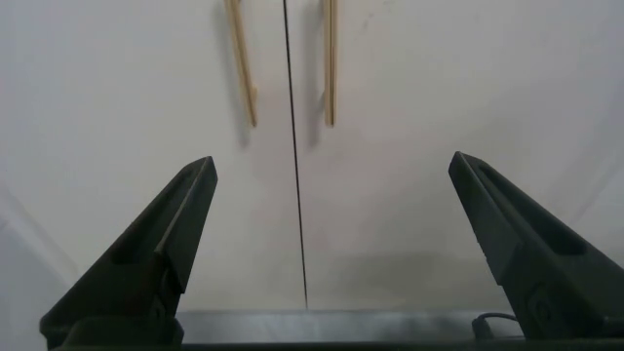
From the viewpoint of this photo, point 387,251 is 0.51 m away.
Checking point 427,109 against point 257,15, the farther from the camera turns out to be point 427,109.
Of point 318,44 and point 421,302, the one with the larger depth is point 421,302.
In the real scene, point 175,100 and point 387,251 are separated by 0.38 m, point to point.
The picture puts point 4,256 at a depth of 0.46 m.
